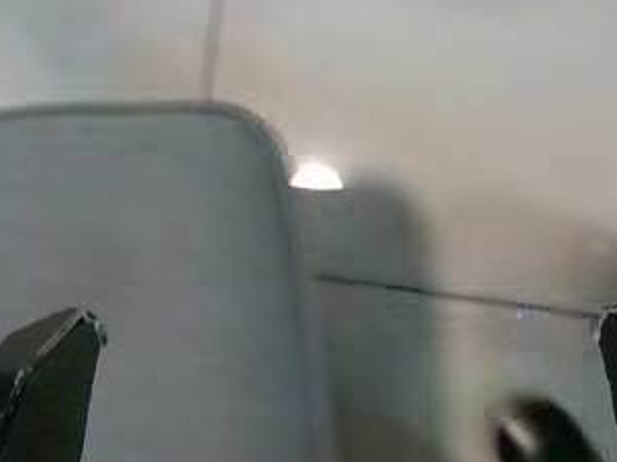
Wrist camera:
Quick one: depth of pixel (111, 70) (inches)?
31.9 inches.
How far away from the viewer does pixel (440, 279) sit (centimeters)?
72.1 centimeters.
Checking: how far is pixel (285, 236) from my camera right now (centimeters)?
35.5 centimeters.
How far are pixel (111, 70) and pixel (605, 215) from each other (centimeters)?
47.4 centimeters.
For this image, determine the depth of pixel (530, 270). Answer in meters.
0.706 meters.
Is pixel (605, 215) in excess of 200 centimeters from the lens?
No.
